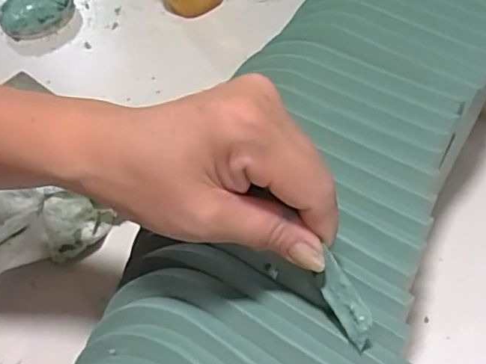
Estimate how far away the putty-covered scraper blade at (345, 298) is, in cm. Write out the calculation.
Opposite edges: (325, 246), (362, 351)
Physical size ≈ 4.9 cm
Apparent size = √((362 - 325)² + (351 - 246)²) = 111 px
Focal length ≈ 550 px
Distance = focal length · physical size / apparent size = 550 · 4.9 / 111 = 24.3 cm
